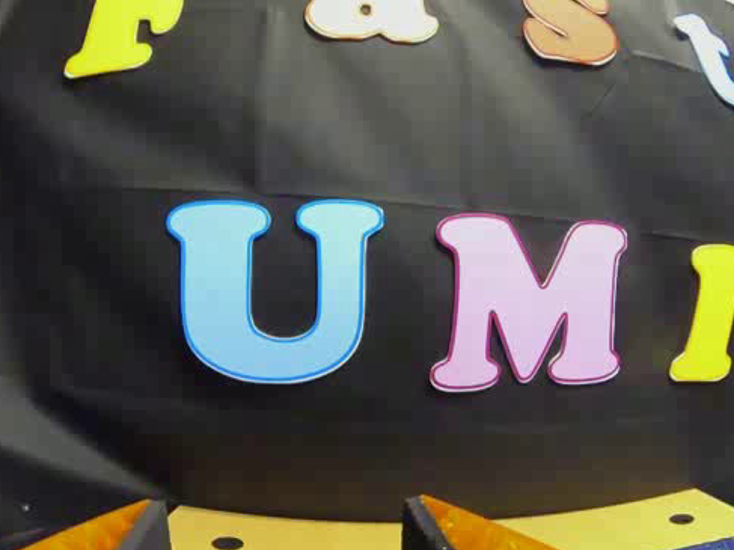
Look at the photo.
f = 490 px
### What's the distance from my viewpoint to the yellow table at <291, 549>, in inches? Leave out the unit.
26.2

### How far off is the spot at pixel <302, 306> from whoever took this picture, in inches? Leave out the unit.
27.8

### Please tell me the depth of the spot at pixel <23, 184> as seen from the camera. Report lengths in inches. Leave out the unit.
25.8

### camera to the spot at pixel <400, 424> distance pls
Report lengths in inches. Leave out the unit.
29.0

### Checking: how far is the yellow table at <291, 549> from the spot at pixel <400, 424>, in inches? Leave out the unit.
11.8

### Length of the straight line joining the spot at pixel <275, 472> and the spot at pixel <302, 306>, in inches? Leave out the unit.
13.4

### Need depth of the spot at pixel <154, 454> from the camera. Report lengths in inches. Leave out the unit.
28.9

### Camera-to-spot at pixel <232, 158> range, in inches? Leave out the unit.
27.4

